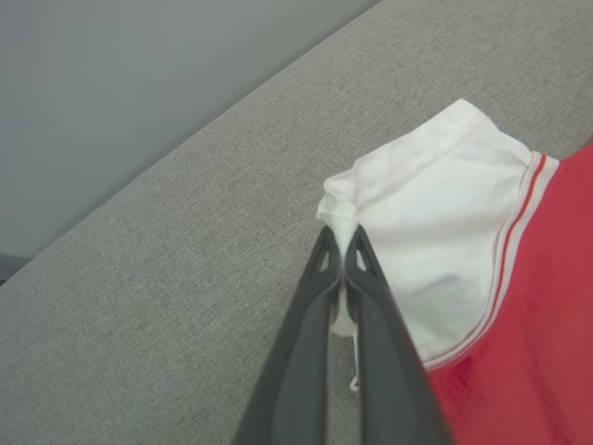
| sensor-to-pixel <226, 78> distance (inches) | 17.2 |
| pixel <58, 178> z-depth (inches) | 17.2 |
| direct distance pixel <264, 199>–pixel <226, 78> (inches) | 12.1 |
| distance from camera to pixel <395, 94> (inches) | 8.4 |
